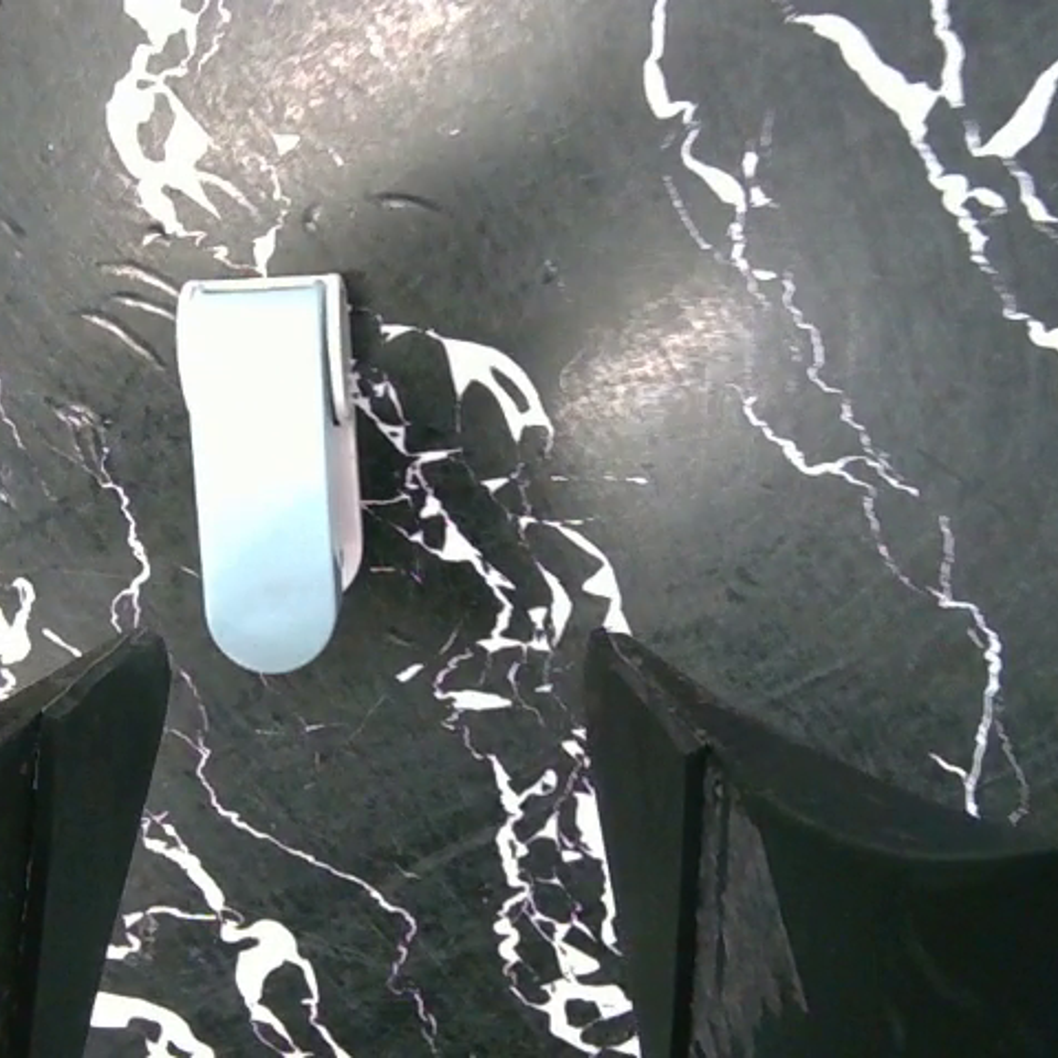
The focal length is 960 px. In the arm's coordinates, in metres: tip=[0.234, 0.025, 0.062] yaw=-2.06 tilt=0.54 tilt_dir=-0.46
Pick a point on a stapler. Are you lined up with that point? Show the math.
Stapler: at (263, 331)
Where the gripper would land: (380, 543)
Error right in the picture ≈ -0.017 m
Error up in the picture ≈ 0.047 m
Picture right, in the arm's axes = (cos(yaw), sin(yaw)) = (cos(-2.06), sin(-2.06)) = (-0.470, -0.883)
Picture up, in the arm's axes = (-sin(yaw), cos(yaw)) = (0.883, -0.470)
Move = error right * picture right + error up * picture up = -0.017 * (-0.470, -0.883) + 0.047 * (0.883, -0.470) = (0.049, -0.007) m
New position = tip + move = (0.234, 0.025) + (0.049, -0.007) = (0.283, 0.018) m
Distance to move = sqrt(0.049^2 + (-0.007)^2) = 0.049 m
Lined up (within 0.02 m)? 0.049 >= 0.02, so no
